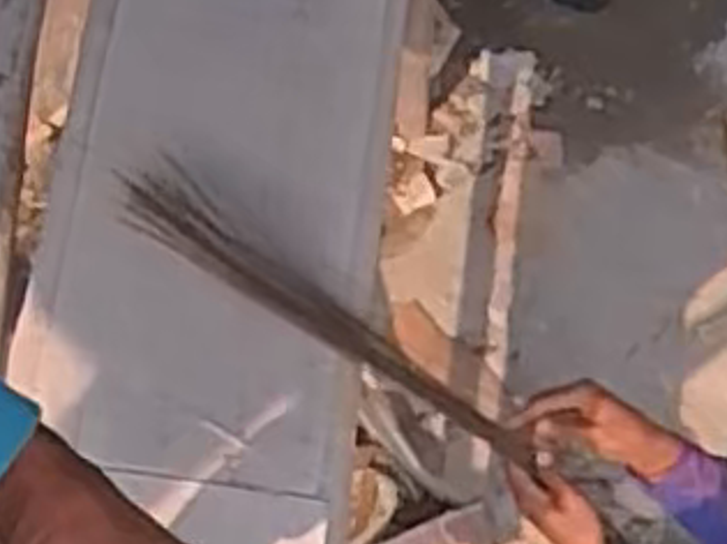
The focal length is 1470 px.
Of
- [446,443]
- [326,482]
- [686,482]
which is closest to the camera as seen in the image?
[326,482]

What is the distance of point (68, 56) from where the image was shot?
2900mm

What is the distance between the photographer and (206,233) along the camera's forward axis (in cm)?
145.5

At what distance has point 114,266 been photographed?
1435mm

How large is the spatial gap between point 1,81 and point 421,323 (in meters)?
1.456

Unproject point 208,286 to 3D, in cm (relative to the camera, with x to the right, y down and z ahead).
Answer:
(-15.2, 1.5, 144.1)

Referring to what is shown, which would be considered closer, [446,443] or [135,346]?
[135,346]

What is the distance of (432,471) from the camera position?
9.252 feet

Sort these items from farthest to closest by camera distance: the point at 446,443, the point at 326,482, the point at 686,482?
1. the point at 446,443
2. the point at 686,482
3. the point at 326,482

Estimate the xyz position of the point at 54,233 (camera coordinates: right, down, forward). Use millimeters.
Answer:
(-309, -38, 1465)

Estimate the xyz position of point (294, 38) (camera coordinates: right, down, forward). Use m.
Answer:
(-0.075, -0.253, 1.598)

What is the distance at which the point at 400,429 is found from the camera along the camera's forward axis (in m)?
2.838

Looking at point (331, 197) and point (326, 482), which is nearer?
point (326, 482)

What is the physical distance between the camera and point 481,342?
9.217 feet

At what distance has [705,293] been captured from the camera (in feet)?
9.509

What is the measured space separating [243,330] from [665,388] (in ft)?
5.134

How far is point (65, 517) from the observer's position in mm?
526

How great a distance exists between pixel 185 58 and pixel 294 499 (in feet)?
1.644

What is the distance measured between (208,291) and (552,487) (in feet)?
1.336

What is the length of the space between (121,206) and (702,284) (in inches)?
67.08

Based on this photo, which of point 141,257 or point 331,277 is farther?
point 331,277

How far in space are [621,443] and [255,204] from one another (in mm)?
463

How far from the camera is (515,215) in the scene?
2828 mm
